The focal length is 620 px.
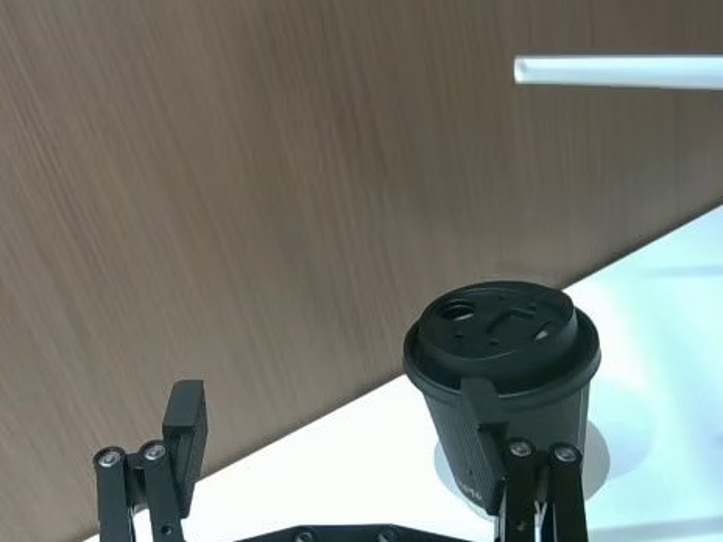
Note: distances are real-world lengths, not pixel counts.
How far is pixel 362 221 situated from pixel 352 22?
122 mm

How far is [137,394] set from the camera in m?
0.362

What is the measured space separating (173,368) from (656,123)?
42.2 centimetres

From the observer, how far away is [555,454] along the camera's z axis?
155mm

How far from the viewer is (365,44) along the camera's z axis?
371 millimetres

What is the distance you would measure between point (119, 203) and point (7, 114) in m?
0.070

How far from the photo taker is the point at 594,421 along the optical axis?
371 mm

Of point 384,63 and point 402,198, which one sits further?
point 402,198

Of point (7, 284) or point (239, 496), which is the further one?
point (239, 496)

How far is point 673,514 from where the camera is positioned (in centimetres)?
30.6

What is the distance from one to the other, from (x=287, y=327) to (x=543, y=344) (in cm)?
18.1

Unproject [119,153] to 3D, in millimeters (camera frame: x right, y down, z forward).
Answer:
(-130, -63, 318)

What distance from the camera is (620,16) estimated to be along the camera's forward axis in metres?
0.464

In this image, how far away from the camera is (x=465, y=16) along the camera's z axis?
399 mm

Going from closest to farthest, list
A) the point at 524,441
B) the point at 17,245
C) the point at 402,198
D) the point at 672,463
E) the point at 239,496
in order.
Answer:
the point at 524,441 < the point at 17,245 < the point at 672,463 < the point at 239,496 < the point at 402,198

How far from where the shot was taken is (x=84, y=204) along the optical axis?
317 millimetres

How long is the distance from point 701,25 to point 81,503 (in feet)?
1.888

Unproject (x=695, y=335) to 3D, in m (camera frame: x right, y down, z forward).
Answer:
(0.221, 0.043, 0.424)

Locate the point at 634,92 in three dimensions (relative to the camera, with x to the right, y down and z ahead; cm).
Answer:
(21.1, -13.8, 49.3)

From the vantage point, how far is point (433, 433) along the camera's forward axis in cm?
39.5

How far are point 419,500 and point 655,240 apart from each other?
1.126ft

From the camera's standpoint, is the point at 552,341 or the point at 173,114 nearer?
the point at 552,341

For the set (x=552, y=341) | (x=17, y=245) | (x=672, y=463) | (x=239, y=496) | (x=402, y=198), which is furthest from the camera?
(x=402, y=198)
